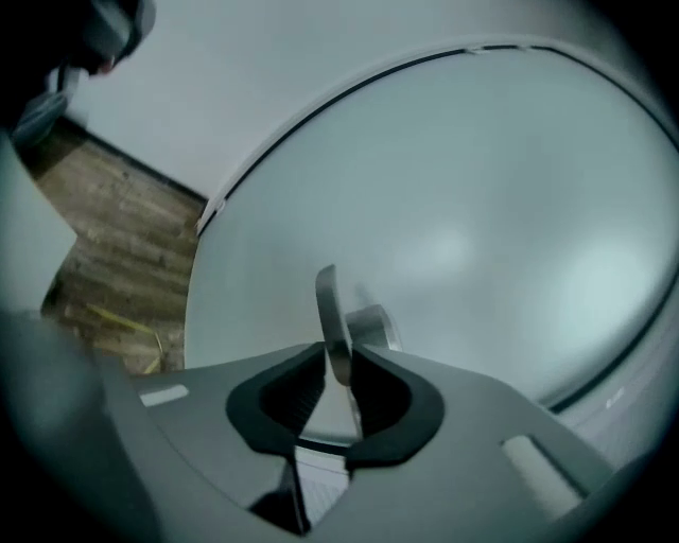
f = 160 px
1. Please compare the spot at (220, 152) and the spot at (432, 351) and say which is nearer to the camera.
spot at (432, 351)
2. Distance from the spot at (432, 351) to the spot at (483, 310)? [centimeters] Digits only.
7.5
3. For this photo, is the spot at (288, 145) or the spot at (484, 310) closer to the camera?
spot at (484, 310)
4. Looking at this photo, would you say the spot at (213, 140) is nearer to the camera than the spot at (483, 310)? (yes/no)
no
